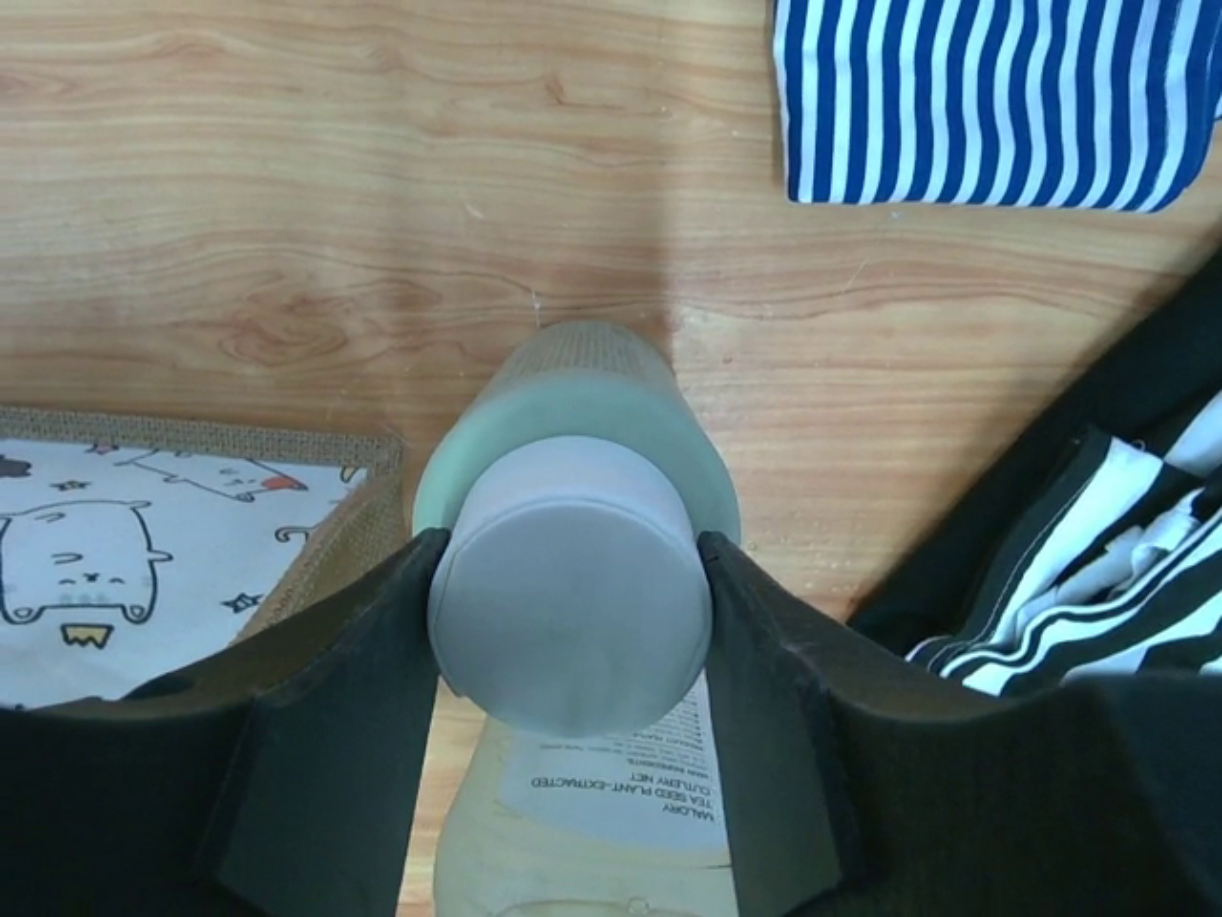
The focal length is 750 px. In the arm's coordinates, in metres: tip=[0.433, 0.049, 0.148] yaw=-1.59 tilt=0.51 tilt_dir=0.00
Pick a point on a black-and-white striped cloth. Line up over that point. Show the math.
Black-and-white striped cloth: at (1117, 554)
Where the gripper would land: (573, 551)
Offset right in the image ≈ 0.179 m
Offset up in the image ≈ -0.047 m
Image right, in the arm's axes = (cos(yaw), sin(yaw)) = (cos(-1.59), sin(-1.59)) = (-0.019, -1.000)
Image up, in the arm's axes = (-sin(yaw), cos(yaw)) = (1.000, -0.019)
Move = offset right × image right + offset up × image up = 0.179 × (-0.019, -1.000) + (-0.047) × (1.000, -0.019) = (-0.050, -0.178) m
Goal = tip + move = (0.433, 0.049) + (-0.050, -0.178) = (0.383, -0.129) m
Distance to move = √((-0.050)² + (-0.178)²) = 0.185 m
Lined up to begin with (within 0.02 m)? 0.185 ≥ 0.02, so no
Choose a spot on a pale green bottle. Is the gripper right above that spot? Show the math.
Pale green bottle: at (575, 402)
Where the gripper would land: (573, 551)
Offset right in the image ≈ 0.000 m
Offset up in the image ≈ 0.027 m
Image right, in the arm's axes = (cos(yaw), sin(yaw)) = (cos(-1.59), sin(-1.59)) = (-0.019, -1.000)
Image up, in the arm's axes = (-sin(yaw), cos(yaw)) = (1.000, -0.019)
Move = offset right × image right + offset up × image up = 0.000 × (-0.019, -1.000) + 0.027 × (1.000, -0.019) = (0.027, -0.001) m
Goal = tip + move = (0.433, 0.049) + (0.027, -0.001) = (0.460, 0.048) m
Distance to move = √(0.027² + (-0.001)²) = 0.027 m
Lined up (within 0.02 m)? 0.027 ≥ 0.02, so no
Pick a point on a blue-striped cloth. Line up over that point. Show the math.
Blue-striped cloth: at (993, 98)
Where the gripper would land: (573, 551)
Offset right in the image ≈ 0.120 m
Offset up in the image ≈ 0.093 m
Image right, in the arm's axes = (cos(yaw), sin(yaw)) = (cos(-1.59), sin(-1.59)) = (-0.019, -1.000)
Image up, in the arm's axes = (-sin(yaw), cos(yaw)) = (1.000, -0.019)
Move = offset right × image right + offset up × image up = 0.120 × (-0.019, -1.000) + 0.093 × (1.000, -0.019) = (0.091, -0.122) m
Goal = tip + move = (0.433, 0.049) + (0.091, -0.122) = (0.524, -0.073) m
Distance to move = √(0.091² + (-0.122)²) = 0.152 m
Lined up to begin with (within 0.02 m)? 0.152 ≥ 0.02, so no
